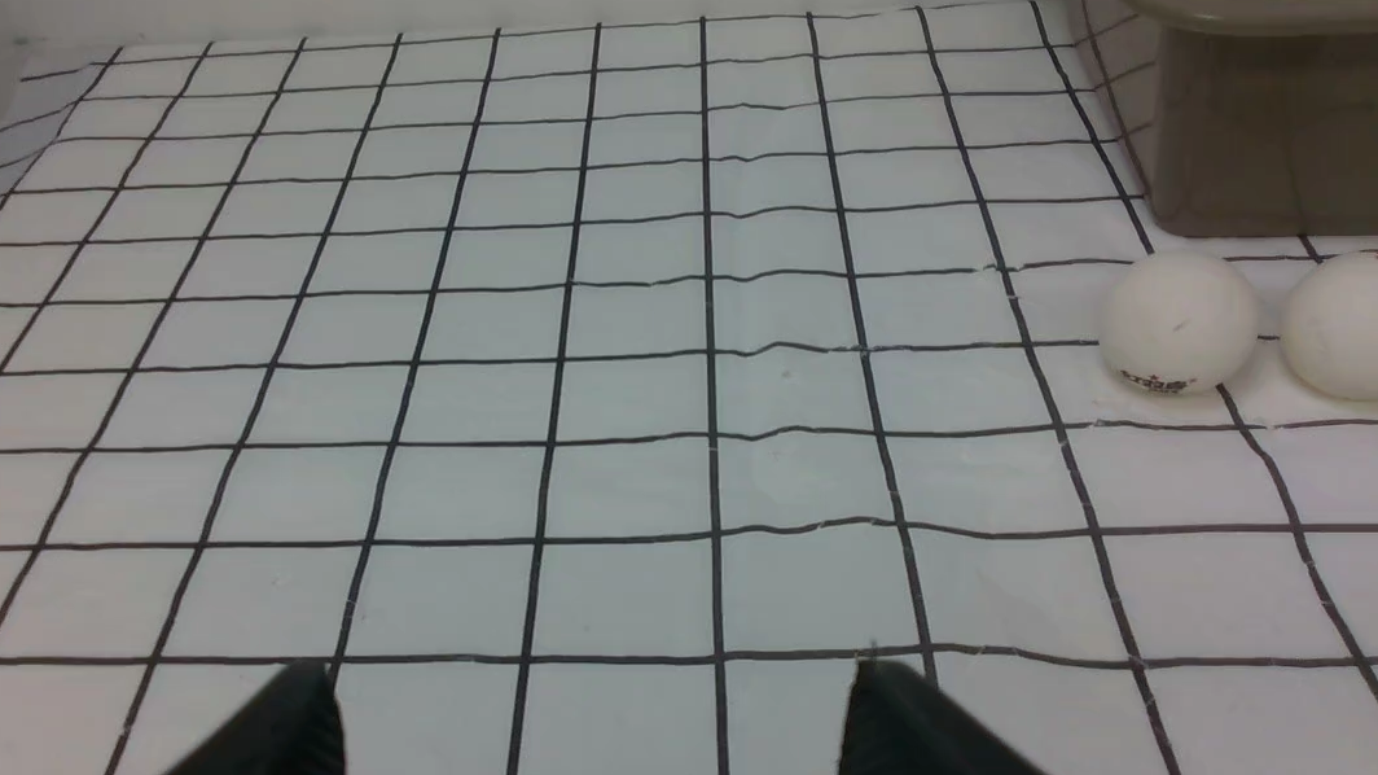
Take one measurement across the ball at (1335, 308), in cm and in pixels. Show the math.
Real size: about 3.8 cm
Opposite edges: (1335, 257), (1335, 397)
Apparent size = 397 - 257 = 140 px
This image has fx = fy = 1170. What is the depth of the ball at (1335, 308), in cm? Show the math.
Depth = focal length * real size / apparent size = 1170 * 3.8 / 140 = 31.8 cm
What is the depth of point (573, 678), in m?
0.28
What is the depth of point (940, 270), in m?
0.39
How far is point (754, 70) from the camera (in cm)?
50.6
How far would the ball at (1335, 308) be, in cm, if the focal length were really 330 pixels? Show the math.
Depth = focal length * real size / apparent size = 330 * 3.8 / 140 = 9.0 cm
